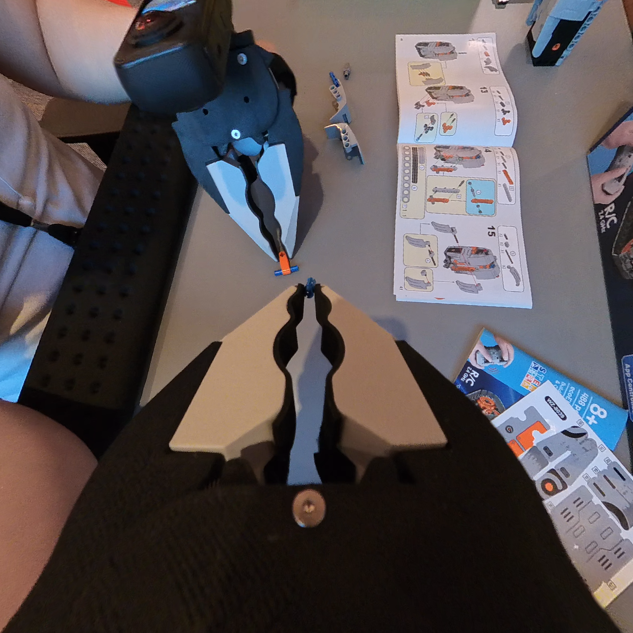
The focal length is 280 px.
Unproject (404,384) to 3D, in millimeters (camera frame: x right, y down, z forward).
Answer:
(25, 19, 80)

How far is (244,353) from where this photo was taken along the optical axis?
90mm

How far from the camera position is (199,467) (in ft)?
0.199

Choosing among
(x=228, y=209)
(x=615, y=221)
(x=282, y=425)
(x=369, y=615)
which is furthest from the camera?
(x=615, y=221)

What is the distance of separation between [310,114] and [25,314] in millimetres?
377

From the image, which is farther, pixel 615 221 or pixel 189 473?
pixel 615 221

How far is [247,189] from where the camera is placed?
9.09 inches

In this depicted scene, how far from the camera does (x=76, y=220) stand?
1.004 feet

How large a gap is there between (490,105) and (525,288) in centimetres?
20.8

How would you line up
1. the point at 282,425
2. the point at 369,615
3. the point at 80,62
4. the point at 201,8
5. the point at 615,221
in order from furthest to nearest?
the point at 80,62 → the point at 615,221 → the point at 201,8 → the point at 282,425 → the point at 369,615

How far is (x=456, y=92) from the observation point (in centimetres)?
31.8

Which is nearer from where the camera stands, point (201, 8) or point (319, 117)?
point (201, 8)

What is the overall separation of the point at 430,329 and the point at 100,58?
440 millimetres

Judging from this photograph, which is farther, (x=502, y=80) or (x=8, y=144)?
(x=502, y=80)

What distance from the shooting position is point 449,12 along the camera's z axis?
0.373 metres

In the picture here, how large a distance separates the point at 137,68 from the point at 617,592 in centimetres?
42.3

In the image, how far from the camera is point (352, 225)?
0.296 meters

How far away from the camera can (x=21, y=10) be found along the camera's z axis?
0.272m

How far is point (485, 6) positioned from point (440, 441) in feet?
1.886

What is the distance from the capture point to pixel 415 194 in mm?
295

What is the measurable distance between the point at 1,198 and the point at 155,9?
0.821 ft

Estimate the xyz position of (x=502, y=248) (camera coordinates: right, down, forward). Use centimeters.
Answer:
(18.4, -6.7, 28.0)

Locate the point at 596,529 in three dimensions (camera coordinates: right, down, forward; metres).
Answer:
(0.208, 0.158, 0.216)
